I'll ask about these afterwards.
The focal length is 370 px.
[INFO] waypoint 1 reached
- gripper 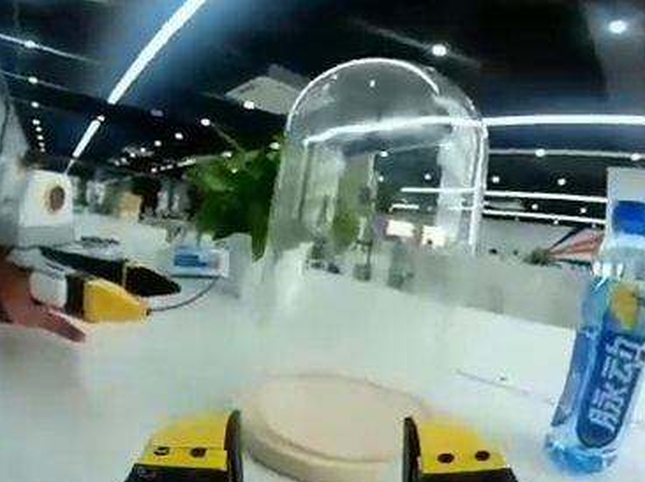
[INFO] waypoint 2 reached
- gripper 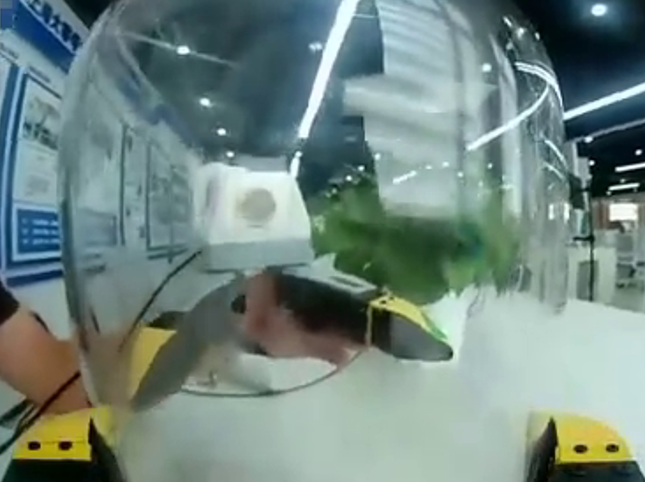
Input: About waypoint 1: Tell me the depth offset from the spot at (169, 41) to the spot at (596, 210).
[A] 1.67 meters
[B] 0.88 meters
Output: B
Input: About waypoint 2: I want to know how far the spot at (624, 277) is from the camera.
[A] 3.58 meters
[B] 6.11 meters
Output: A
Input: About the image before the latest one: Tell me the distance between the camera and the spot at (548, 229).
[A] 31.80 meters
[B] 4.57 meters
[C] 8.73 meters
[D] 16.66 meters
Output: B
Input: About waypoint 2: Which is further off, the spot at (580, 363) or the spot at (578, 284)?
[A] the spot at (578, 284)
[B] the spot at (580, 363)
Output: A
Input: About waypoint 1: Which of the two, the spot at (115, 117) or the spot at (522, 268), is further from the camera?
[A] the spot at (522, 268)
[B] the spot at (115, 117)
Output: B
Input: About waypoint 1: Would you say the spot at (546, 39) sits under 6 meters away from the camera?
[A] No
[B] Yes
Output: B
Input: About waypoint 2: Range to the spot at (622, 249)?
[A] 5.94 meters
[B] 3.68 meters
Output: B
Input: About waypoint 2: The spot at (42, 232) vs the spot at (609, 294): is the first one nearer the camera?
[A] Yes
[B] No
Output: A
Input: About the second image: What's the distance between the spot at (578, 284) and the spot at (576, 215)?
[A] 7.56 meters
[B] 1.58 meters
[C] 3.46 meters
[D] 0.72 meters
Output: D
